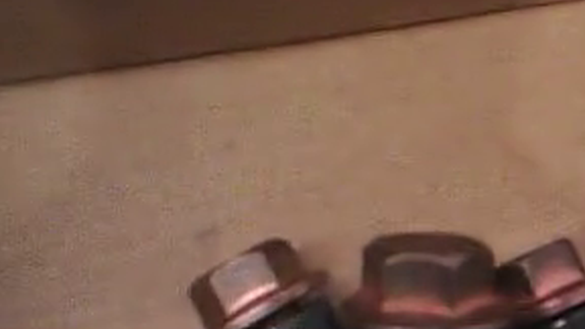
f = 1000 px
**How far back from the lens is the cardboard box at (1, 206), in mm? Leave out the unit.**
152

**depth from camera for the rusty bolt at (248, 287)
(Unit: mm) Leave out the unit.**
145

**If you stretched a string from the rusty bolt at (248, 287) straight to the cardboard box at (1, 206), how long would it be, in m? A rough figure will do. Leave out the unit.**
0.04

